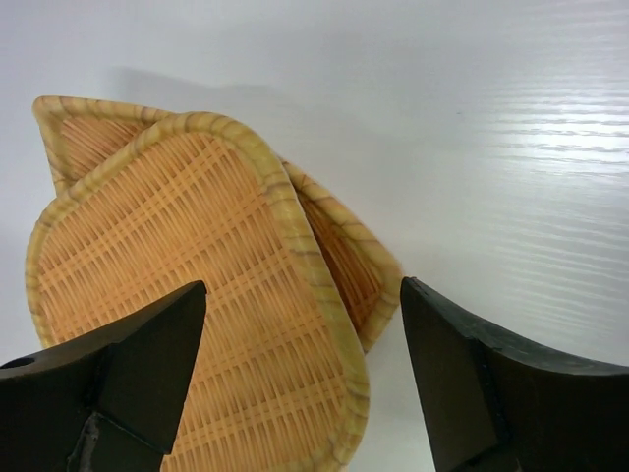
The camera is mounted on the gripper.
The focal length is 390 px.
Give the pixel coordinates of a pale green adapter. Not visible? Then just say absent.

absent

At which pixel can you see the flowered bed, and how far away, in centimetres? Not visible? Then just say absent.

absent

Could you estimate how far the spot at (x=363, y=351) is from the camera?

16.8 cm

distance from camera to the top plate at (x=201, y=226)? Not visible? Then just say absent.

19.8 cm

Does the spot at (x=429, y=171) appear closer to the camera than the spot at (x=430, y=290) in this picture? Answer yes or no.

no

